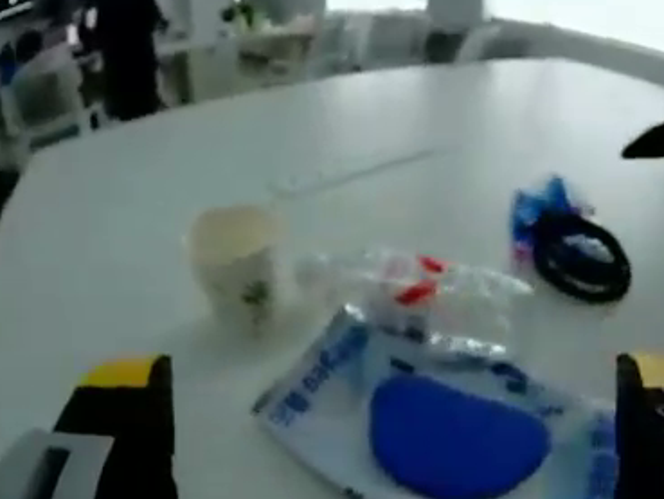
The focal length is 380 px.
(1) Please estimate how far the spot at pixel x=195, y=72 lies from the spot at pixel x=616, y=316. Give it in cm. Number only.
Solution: 309.4
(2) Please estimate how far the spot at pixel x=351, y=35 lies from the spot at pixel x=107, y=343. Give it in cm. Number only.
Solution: 264.7
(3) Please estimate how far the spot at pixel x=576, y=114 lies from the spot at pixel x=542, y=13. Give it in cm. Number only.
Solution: 194.8
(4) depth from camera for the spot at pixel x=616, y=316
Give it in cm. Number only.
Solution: 25.6
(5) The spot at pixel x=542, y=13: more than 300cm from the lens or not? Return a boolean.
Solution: false
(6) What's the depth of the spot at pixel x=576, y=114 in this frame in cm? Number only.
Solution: 72.9
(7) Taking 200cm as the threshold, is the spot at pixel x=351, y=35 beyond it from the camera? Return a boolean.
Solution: true
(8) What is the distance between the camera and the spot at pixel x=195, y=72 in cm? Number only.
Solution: 265.6
